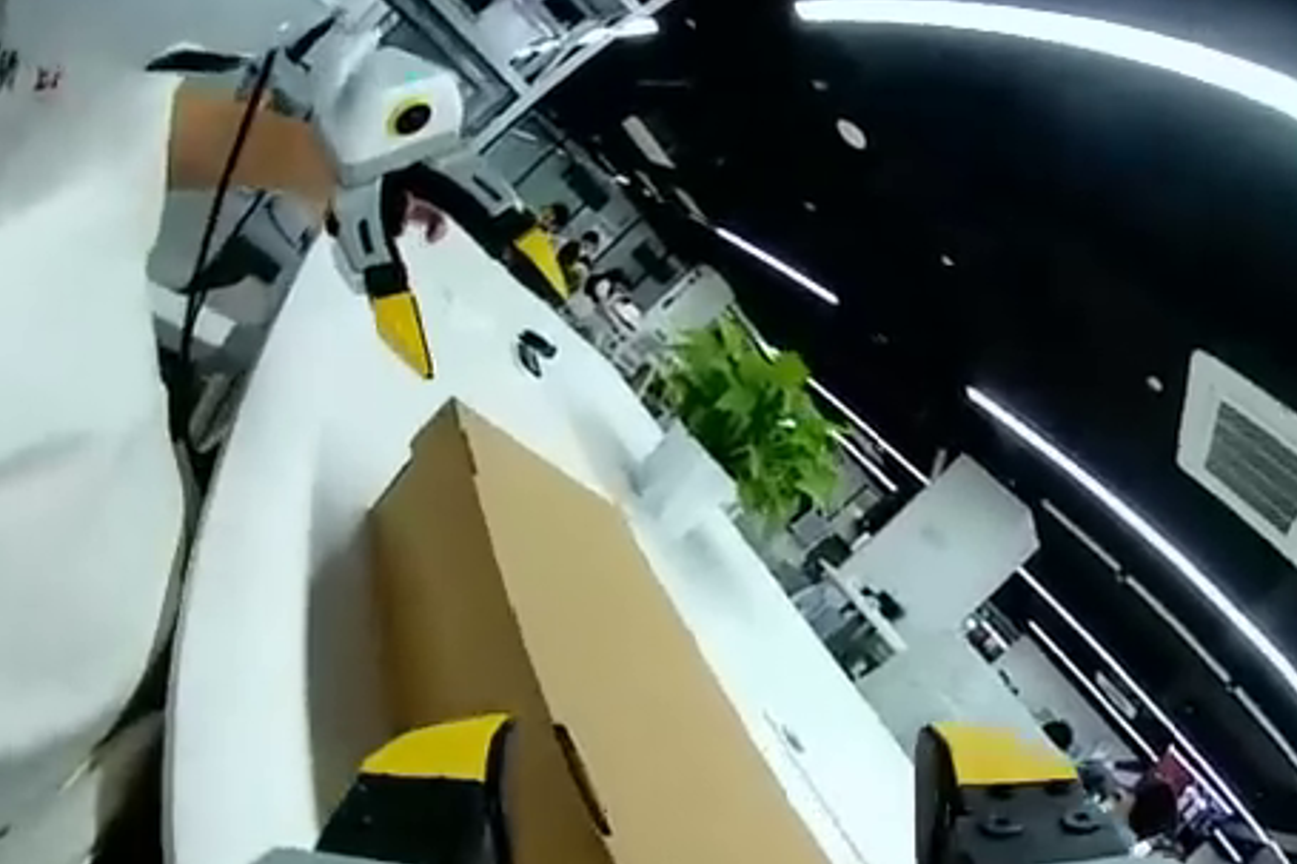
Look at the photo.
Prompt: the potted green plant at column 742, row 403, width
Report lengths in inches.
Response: Approximately 7.9 inches

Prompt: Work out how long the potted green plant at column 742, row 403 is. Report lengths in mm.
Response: Approximately 345 millimeters

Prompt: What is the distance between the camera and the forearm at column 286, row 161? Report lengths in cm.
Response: Approximately 30.4 centimeters

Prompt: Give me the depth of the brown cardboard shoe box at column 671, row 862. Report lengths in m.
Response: Approximately 0.153 meters

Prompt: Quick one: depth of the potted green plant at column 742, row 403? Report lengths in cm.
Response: Approximately 87.6 centimeters

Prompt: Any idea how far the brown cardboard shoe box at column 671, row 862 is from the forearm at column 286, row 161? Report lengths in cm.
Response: Approximately 45.4 centimeters

